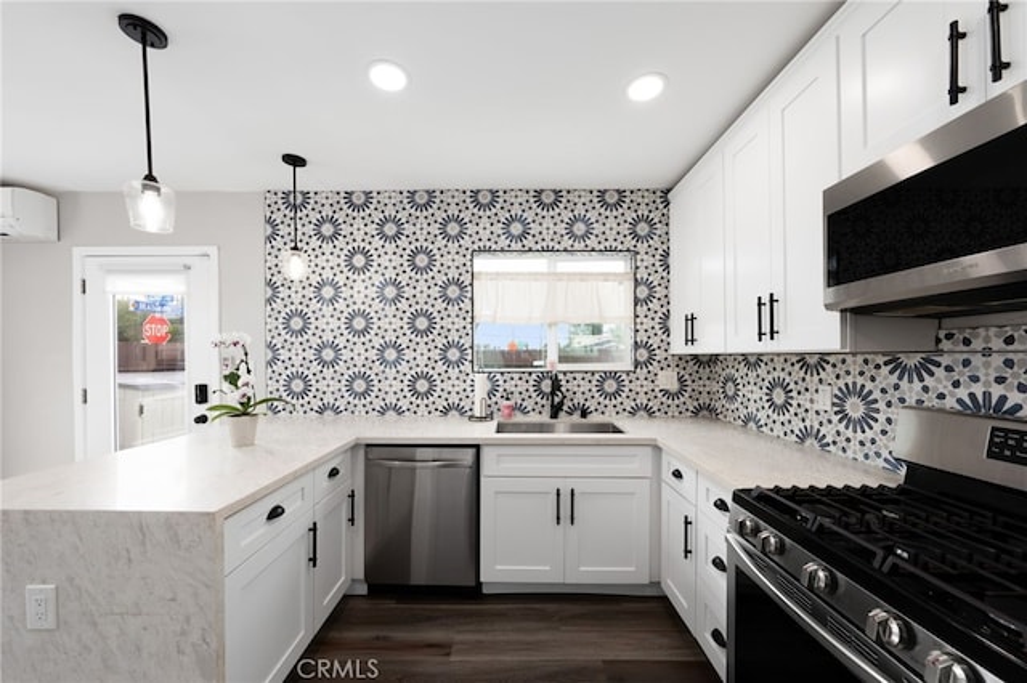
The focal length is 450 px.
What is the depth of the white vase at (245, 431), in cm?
210.9
